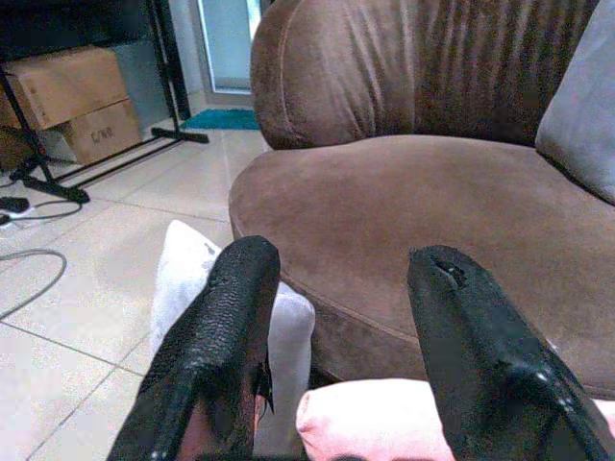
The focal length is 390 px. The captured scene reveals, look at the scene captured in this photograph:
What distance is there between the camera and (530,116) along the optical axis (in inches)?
27.45

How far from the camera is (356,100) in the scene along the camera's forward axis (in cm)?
74.5

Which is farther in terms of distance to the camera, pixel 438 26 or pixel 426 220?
pixel 438 26

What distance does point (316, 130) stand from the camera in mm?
726

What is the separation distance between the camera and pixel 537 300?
0.36 m

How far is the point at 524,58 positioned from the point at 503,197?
1.130 ft

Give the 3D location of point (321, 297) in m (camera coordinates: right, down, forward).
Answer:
(0.009, 0.075, 0.442)

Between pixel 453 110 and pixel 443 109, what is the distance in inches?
0.72

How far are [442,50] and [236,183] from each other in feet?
1.50

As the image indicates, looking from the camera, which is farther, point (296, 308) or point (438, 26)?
point (438, 26)

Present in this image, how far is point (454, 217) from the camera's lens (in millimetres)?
455

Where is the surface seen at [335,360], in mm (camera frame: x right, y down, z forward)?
(28, 159, 478)

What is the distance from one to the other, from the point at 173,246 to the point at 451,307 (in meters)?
0.47

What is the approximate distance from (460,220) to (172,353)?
1.425ft

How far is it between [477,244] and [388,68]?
46.4 centimetres

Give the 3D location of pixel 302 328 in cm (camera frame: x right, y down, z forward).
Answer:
(-1.1, 9.5, 38.0)

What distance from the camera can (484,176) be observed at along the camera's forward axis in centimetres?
54.1

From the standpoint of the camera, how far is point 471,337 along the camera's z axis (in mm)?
65

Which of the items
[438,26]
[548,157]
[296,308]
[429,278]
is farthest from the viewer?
[438,26]

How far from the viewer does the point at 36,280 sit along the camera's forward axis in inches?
41.28

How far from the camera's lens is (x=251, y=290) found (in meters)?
0.07

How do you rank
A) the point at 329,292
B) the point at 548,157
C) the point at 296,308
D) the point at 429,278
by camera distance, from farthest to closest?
the point at 548,157
the point at 329,292
the point at 296,308
the point at 429,278

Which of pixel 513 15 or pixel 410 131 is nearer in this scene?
pixel 513 15
